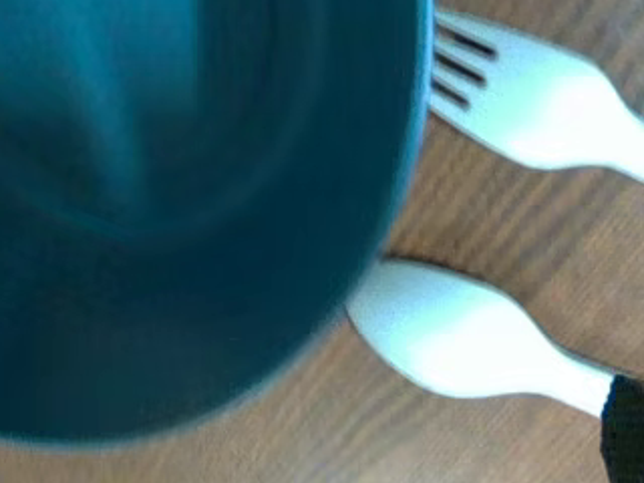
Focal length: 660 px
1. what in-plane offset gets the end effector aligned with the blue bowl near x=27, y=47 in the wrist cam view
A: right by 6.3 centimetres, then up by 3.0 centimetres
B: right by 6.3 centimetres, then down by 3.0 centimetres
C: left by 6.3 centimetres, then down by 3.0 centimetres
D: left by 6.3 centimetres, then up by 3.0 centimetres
D: left by 6.3 centimetres, then up by 3.0 centimetres
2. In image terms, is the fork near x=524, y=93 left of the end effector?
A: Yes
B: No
B: No
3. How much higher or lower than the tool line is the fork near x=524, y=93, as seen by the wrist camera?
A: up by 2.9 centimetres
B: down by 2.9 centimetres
A: up by 2.9 centimetres
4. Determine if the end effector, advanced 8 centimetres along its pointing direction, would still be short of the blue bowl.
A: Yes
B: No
A: Yes
